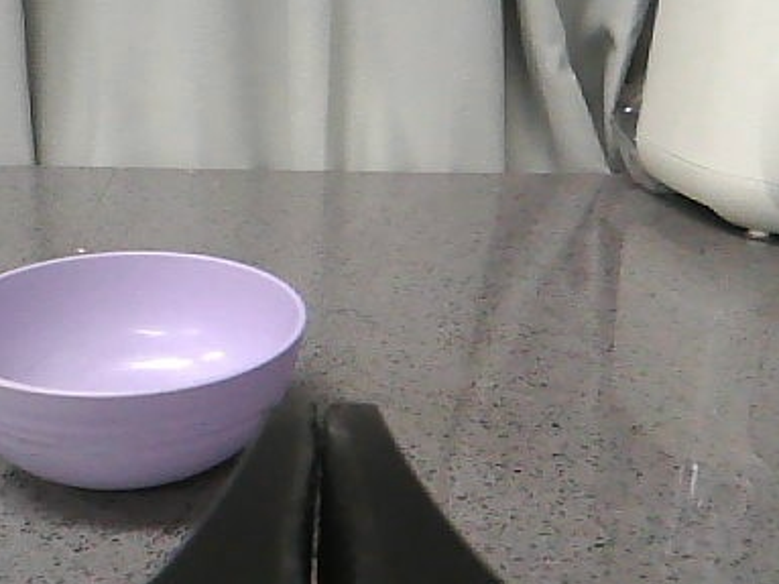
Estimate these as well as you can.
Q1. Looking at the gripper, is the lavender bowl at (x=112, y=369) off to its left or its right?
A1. left

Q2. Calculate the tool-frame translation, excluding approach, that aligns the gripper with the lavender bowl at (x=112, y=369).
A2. left: 8.6 centimetres, then down: 13.9 centimetres

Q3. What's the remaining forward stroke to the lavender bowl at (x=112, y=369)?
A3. 27.7 centimetres

